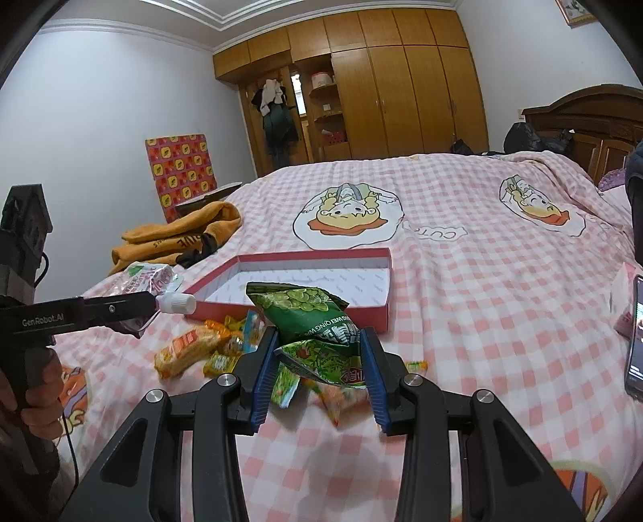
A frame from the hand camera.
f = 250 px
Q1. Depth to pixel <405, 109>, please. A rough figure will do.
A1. 85in

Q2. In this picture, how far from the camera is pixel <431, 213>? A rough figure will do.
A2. 22in

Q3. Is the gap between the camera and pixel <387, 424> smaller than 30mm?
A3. no

